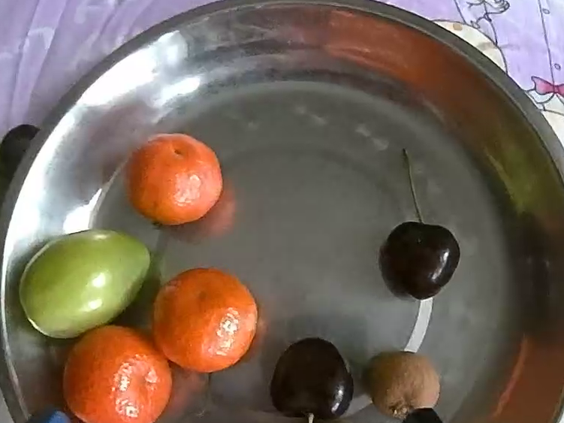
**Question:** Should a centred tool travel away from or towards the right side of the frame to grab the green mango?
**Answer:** away from

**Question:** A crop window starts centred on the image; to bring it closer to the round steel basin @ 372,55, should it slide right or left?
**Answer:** right

